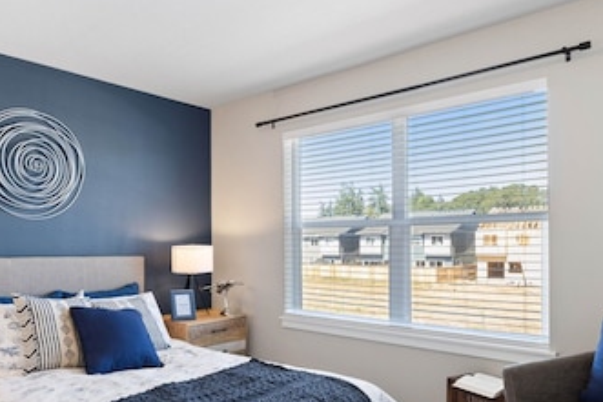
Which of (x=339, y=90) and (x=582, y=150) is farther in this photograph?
(x=339, y=90)

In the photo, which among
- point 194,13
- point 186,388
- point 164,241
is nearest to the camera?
point 186,388

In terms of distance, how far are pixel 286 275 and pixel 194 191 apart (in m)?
1.19

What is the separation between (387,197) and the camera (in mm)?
3808

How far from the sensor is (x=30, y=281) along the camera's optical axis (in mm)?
3207

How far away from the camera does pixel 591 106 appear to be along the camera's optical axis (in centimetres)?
300

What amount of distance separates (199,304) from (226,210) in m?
0.92

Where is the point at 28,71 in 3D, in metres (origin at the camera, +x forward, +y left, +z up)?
(3.45, 1.92, 0.90)

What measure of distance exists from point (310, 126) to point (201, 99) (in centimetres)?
109

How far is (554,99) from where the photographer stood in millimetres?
3116

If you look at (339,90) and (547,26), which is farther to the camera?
(339,90)

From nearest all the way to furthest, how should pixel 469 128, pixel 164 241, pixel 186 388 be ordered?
pixel 186 388 < pixel 469 128 < pixel 164 241

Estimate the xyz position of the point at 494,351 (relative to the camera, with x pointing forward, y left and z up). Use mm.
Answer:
(3147, -1126, -917)

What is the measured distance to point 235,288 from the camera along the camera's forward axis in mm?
4459

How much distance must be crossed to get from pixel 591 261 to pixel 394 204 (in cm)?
124

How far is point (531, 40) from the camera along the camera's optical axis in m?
3.21

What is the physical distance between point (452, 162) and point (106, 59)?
243 cm

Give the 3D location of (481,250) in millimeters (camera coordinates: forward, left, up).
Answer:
(3374, -1103, -330)

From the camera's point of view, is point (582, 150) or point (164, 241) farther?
point (164, 241)

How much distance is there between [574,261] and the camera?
9.80 ft

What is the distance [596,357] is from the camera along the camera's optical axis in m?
2.61

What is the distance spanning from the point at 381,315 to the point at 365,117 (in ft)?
4.69

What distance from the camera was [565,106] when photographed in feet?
10.1
